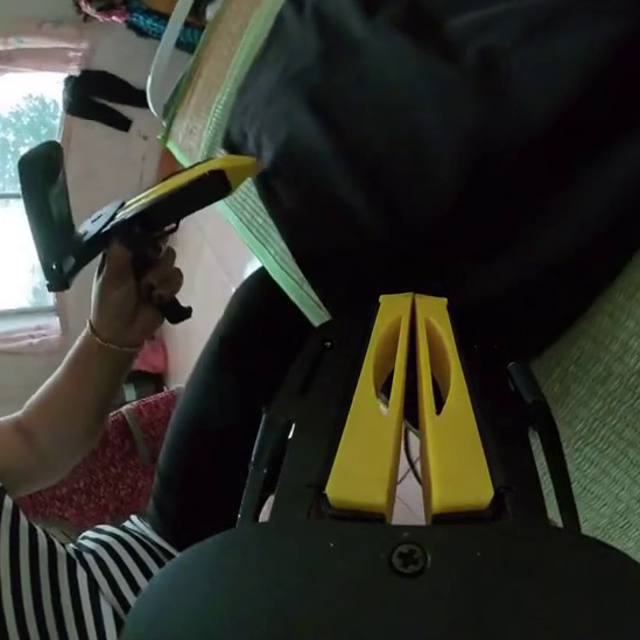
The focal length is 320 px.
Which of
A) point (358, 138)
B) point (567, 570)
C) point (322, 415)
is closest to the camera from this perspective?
point (567, 570)

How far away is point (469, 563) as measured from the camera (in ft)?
0.13

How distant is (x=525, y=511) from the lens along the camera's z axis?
0.05m

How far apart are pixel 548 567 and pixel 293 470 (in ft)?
0.18

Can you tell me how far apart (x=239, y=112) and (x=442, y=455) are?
0.35m

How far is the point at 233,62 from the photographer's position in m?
0.47

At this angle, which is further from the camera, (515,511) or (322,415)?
(322,415)

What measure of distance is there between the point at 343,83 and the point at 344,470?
0.773ft

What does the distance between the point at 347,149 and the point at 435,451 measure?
189 mm

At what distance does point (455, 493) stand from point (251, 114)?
325 millimetres

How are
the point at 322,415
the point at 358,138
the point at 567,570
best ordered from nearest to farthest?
the point at 567,570
the point at 322,415
the point at 358,138

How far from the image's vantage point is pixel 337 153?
0.20 meters

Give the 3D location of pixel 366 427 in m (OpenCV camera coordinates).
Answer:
(0.010, 0.026, 0.074)

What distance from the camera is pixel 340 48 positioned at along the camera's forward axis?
0.641ft

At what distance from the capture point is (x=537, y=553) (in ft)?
0.12

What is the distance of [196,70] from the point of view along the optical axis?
598 millimetres

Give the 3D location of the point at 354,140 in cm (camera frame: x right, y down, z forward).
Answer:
(1.8, -11.5, 19.0)

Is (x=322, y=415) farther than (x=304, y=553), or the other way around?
(x=322, y=415)

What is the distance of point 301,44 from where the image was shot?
8.76 inches

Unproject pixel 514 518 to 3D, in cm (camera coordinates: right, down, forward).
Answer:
(3.6, 4.0, 4.9)

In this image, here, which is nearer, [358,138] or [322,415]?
[322,415]

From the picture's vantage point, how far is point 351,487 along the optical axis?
6.3 centimetres

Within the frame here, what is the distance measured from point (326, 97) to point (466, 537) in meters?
0.26
